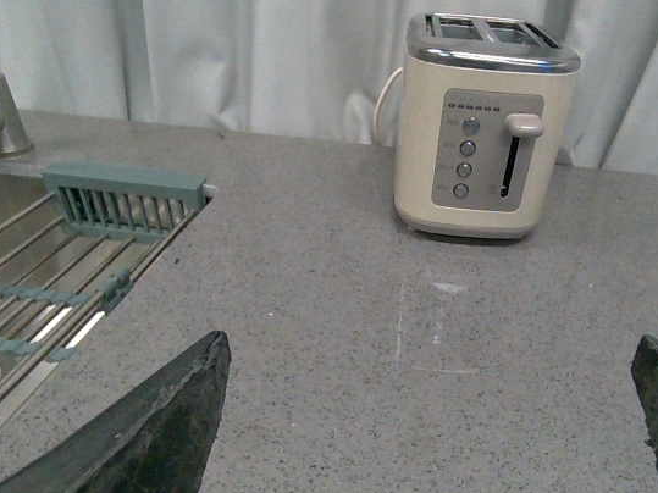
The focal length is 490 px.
Trimming one side off the image so that the toaster stays in, which side goes, the right or left?
left
If I push the toaster from its right side, will it move toward the centre or away from the centre of the photo?
toward the centre
